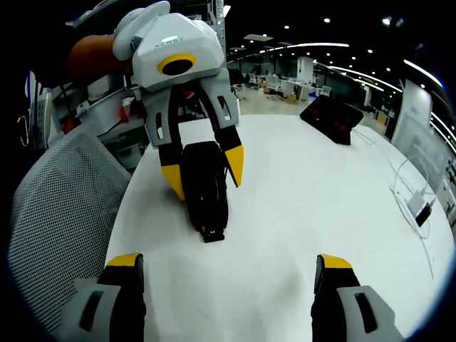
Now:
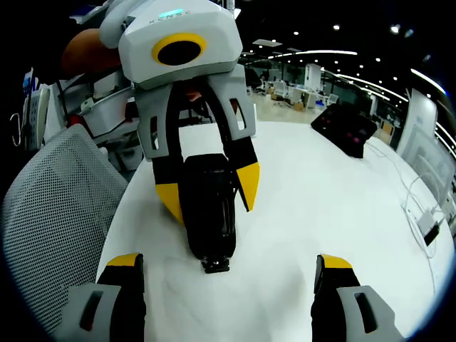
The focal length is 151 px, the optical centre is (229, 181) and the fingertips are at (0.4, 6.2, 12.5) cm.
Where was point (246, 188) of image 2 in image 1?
[233, 167]
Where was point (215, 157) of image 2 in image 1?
[208, 144]
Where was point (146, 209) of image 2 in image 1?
[149, 197]
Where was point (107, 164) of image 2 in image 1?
[111, 160]
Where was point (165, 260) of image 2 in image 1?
[168, 241]
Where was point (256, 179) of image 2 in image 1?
[241, 159]
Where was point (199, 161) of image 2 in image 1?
[196, 147]
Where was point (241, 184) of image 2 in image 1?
[230, 164]
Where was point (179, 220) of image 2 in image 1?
[181, 196]
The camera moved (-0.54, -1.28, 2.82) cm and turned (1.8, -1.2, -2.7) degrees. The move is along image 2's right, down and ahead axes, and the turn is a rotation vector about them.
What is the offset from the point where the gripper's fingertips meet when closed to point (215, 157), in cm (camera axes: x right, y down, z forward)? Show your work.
Match in image 1: (208, 144)
Lens distortion: small
With the camera's turn undone = (208, 144) rotated by (-1.8, 1.2, 2.7) degrees = (213, 148)
Shift in y = 148 − 157 = -9 px, too small to triangulate
Depth ≈ 13.5 cm
Right of the camera = (x − centre x) × depth / focal length = (215 − 229) × 13.5 / 151 = -1.3 cm
Down from the camera = (y − centre y) × depth / focal length = (157 − 181) × 13.5 / 151 = -2.1 cm
Offset = (right, down, depth) − fingertips = (-1.3, -2.1, 13.5) − (0.4, 6.2, 12.5) = (-1.7, -8.3, 1.0) cm
Between the fingers? no
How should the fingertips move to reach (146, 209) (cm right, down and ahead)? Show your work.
Match in image 1: (149, 197)
Lens distortion: too large to triangulate
Depth ≈ 19.5 cm
Right of the camera ≈ -12.1 cm
Down from the camera ≈ 4.2 cm
Offset = (right, down, depth) − fingertips = (-12.1, 4.2, 19.5) − (0.4, 6.2, 12.5) = (-12.5, -2.0, 7.0) cm
Between the fingers? no
